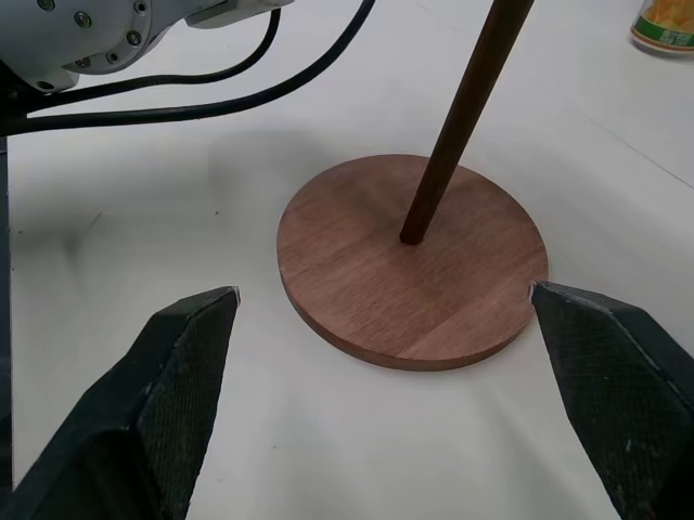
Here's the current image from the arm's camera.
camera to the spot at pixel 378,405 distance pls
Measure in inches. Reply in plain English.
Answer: The camera is separated from the spot at pixel 378,405 by 7.0 in.
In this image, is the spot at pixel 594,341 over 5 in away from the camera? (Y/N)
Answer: N
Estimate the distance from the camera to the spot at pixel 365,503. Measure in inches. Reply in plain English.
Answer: From the lens, the spot at pixel 365,503 is about 6.0 in away.
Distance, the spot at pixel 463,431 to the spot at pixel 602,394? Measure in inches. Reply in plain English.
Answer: The estimated distance from the spot at pixel 602,394 to the spot at pixel 463,431 is 4.2 in.
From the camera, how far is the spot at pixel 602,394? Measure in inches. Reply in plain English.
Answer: The z-distance from the camera to the spot at pixel 602,394 is 3.0 in.
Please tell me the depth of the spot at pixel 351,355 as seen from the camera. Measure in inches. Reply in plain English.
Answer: From the look of it, the spot at pixel 351,355 is 7.5 in from the camera.
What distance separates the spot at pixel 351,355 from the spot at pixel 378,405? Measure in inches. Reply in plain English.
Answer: A string stretched from the spot at pixel 351,355 to the spot at pixel 378,405 would measure 1.0 in.
